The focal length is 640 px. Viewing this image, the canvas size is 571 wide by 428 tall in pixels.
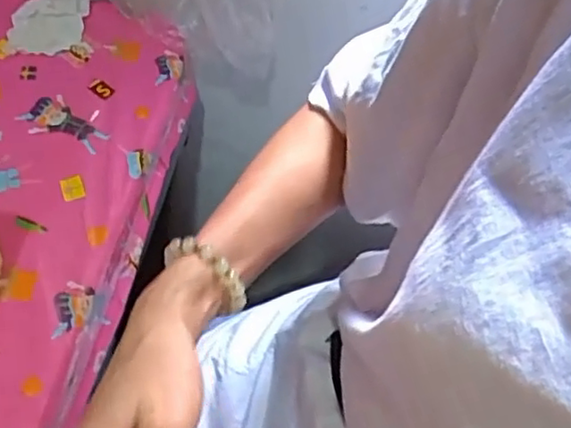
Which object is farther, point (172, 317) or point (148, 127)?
point (148, 127)

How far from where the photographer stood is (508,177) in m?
0.25

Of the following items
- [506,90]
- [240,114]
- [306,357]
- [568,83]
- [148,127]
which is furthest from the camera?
[240,114]

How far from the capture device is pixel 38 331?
1.425 feet

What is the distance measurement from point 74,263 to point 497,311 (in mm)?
321

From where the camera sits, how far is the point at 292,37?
0.57 meters

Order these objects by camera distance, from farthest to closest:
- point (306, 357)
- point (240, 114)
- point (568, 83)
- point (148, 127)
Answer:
point (240, 114), point (148, 127), point (306, 357), point (568, 83)

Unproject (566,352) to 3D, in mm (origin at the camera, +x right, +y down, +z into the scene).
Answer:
(83, 41, 214)

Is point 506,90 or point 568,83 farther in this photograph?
point 506,90

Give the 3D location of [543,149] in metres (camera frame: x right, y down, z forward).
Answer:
(0.089, -0.023, 0.242)

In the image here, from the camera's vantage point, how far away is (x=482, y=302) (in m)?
0.24

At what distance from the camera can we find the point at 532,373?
22.1 centimetres

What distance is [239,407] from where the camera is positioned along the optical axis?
1.884 feet

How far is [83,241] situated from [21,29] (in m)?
0.22

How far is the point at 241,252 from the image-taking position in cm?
37.7

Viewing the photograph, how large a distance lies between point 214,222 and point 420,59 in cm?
14.2

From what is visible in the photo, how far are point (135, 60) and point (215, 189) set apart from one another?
0.28 meters

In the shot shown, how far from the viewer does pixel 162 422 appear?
28.6 centimetres

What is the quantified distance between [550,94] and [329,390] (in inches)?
11.40

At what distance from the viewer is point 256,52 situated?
0.57m

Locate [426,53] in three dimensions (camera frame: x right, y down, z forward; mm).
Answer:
(69, -80, 332)

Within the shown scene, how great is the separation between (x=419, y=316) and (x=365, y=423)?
11.7cm

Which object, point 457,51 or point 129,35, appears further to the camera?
point 129,35
